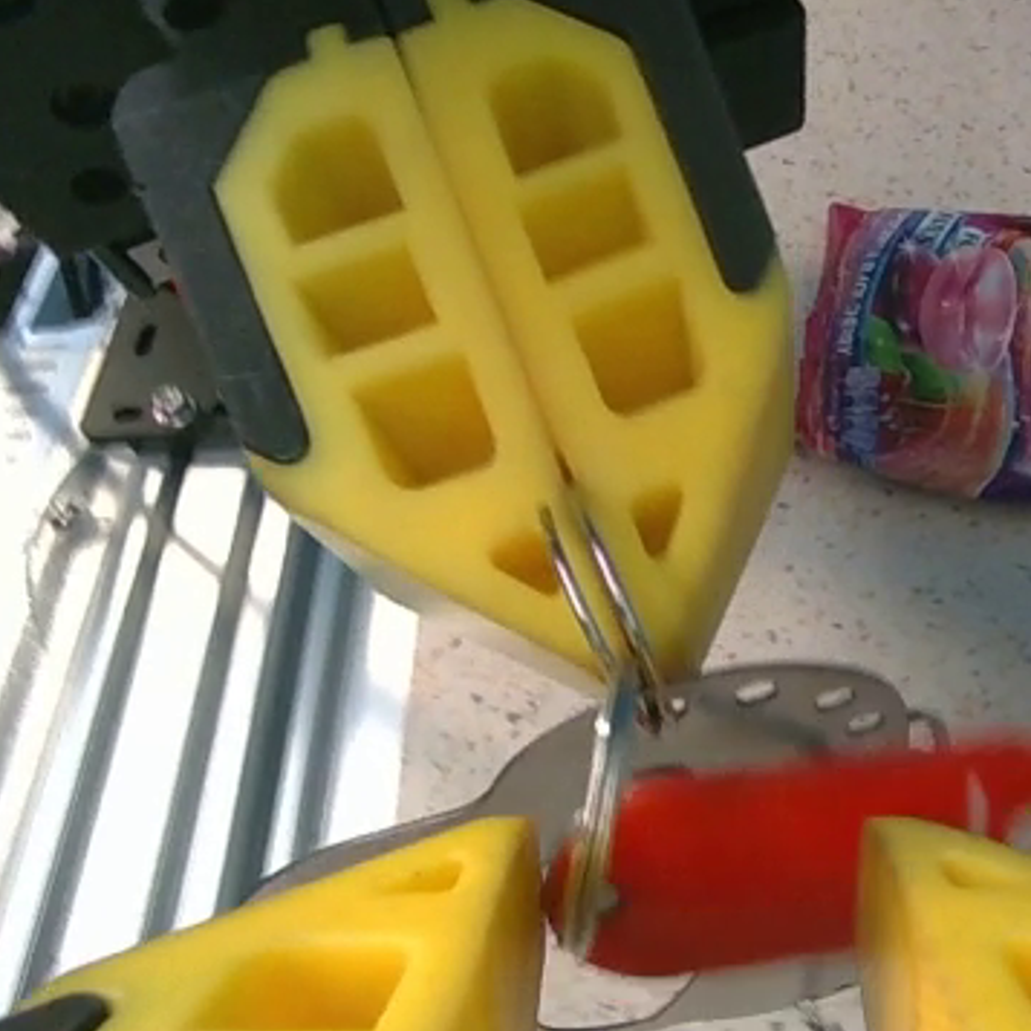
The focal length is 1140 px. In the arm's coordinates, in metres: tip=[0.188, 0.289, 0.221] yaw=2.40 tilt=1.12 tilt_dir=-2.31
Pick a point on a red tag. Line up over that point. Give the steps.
Red tag: at (732, 870)
Where the gripper would land: (700, 892)
Offset right in the picture ≈ 0.003 m
Offset up in the picture ≈ 0.003 m
Picture right, in the arm's axes = (cos(yaw), sin(yaw)) = (cos(2.40), sin(2.40)) = (-0.737, 0.675)
Picture up, in the arm's axes = (-sin(yaw), cos(yaw)) = (-0.675, -0.737)
Move = offset right × picture right + offset up × picture up = 0.003 × (-0.737, 0.675) + 0.003 × (-0.675, -0.737) = (-0.004, 0.000) m
Goal = tip + move = (0.188, 0.289) + (-0.004, 0.000) = (0.184, 0.289) m
Length of the move = √((-0.004)² + 0.000²) = 0.004 m
Lined up before moving (within 0.02 m)? 0.004 < 0.02, so yes
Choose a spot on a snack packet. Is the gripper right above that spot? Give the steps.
Snack packet: at (997, 356)
Where the gripper would land: (700, 892)
Offset right in the picture ≈ 0.099 m
Offset up in the picture ≈ 0.224 m
Picture right, in the arm's axes = (cos(yaw), sin(yaw)) = (cos(2.40), sin(2.40)) = (-0.737, 0.675)
Picture up, in the arm's axes = (-sin(yaw), cos(yaw)) = (-0.675, -0.737)
Move = offset right × picture right + offset up × picture up = 0.099 × (-0.737, 0.675) + 0.224 × (-0.675, -0.737) = (-0.224, -0.098) m
Goal = tip + move = (0.188, 0.289) + (-0.224, -0.098) = (-0.036, 0.191) m
Length of the move = √((-0.224)² + (-0.098)²) = 0.244 m
Lined up (within 0.02 m)? 0.244 ≥ 0.02, so no
